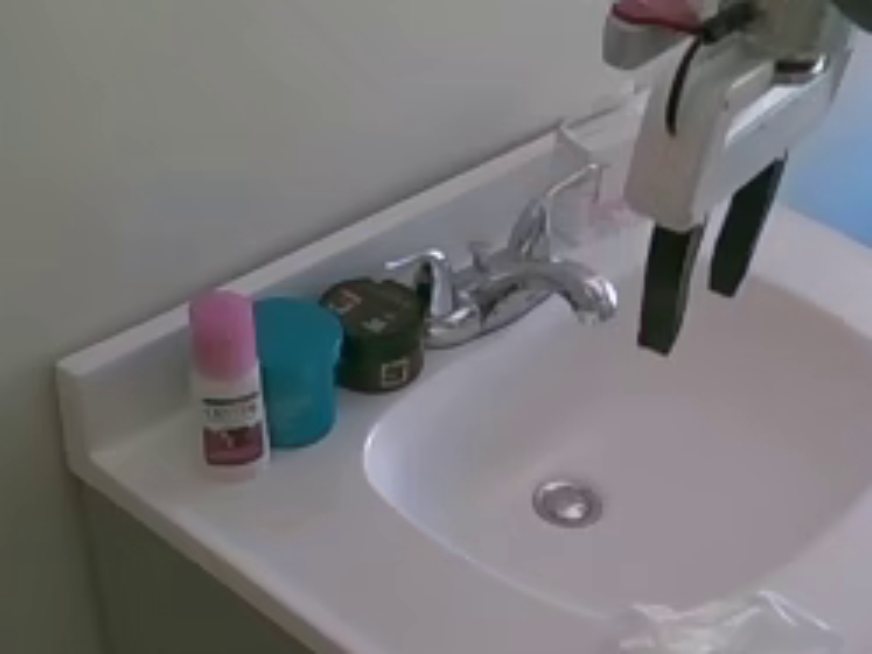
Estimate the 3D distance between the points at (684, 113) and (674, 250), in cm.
9.3
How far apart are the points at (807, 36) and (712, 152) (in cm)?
7.2
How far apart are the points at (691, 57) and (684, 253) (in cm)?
11.7
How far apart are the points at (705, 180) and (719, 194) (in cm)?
3.0
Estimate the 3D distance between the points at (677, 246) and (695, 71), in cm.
10.7
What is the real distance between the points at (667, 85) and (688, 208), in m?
0.056
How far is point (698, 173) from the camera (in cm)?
63.3
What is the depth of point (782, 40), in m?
0.643
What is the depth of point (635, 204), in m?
0.651
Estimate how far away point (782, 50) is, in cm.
64.6
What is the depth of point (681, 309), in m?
0.729
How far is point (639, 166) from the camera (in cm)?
64.0
